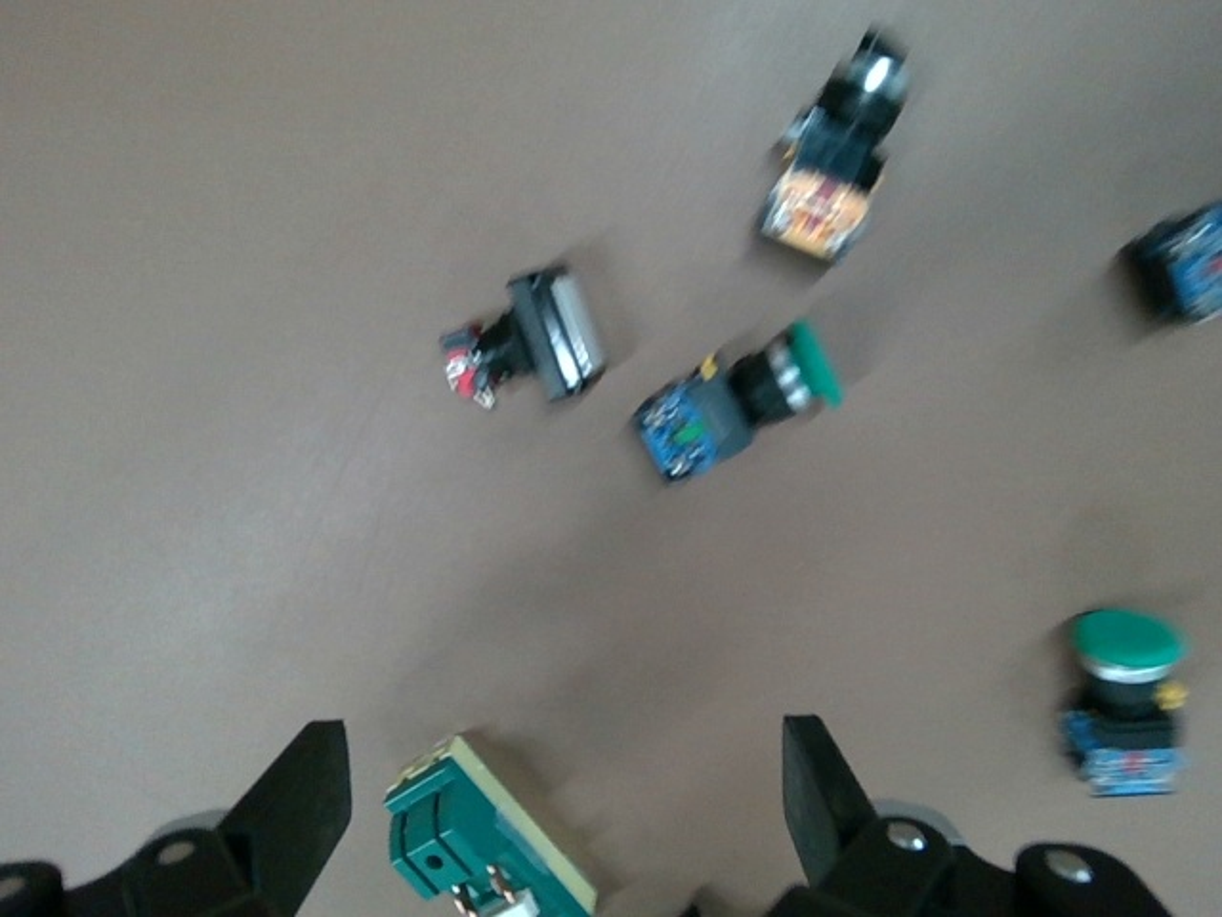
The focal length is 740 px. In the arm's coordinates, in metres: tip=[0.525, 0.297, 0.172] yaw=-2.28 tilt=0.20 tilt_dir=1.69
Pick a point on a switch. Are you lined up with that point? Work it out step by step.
Switch: pixel (482, 837)
Going straight down, the gripper lands at: (641, 491)
Offset right in the picture ≈ -0.073 m
Offset up in the picture ≈ -0.164 m
Picture right, in the arm's axes = (cos(yaw), sin(yaw)) = (cos(-2.28), sin(-2.28)) = (-0.651, -0.759)
Picture up, in the arm's axes = (-sin(yaw), cos(yaw)) = (0.759, -0.651)
Move = offset right × picture right + offset up × picture up = -0.073 × (-0.651, -0.759) + (-0.164) × (0.759, -0.651) = (-0.077, 0.162) m
Goal = tip + move = (0.525, 0.297) + (-0.077, 0.162) = (0.448, 0.459) m
Distance to move = √((-0.077)² + 0.162²) = 0.179 m
Lined up (within 0.02 m)? 0.179 ≥ 0.02, so no
